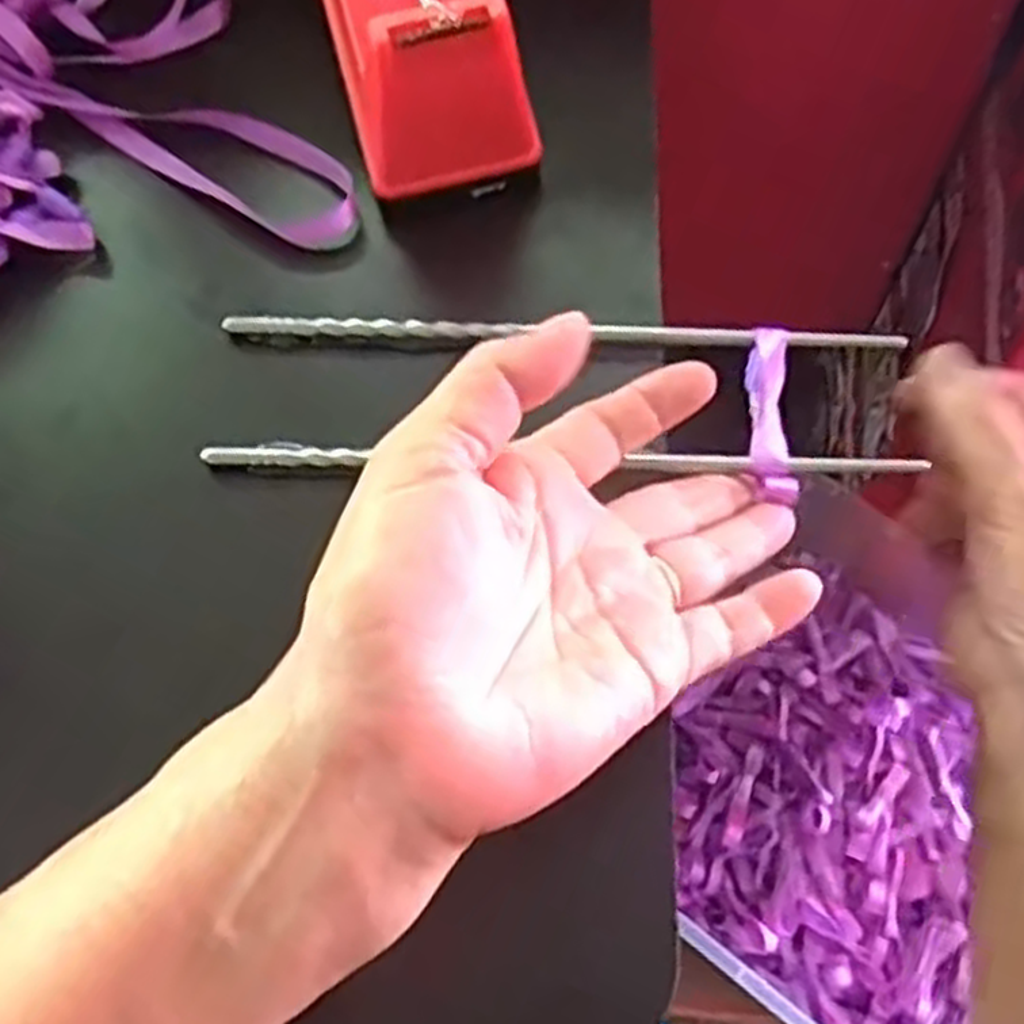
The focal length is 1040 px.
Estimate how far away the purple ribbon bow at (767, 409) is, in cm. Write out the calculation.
Opposite edges: (764, 329), (776, 502)
True size ~ 5.5 cm
Apparent size = sqrt((776 - 764)**2 + (502 - 329)**2) = 173 px
Depth = focal length * true size / apparent size = 1040 * 5.5 / 173 = 33.1 cm
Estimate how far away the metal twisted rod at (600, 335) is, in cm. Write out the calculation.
Opposite edges: (219, 326), (906, 340)
True size ~ 22.8 cm
Apparent size = sqrt((906 - 219)**2 + (340 - 326)**2) = 687 px
Depth = focal length * true size / apparent size = 1040 * 22.8 / 687 = 34.5 cm
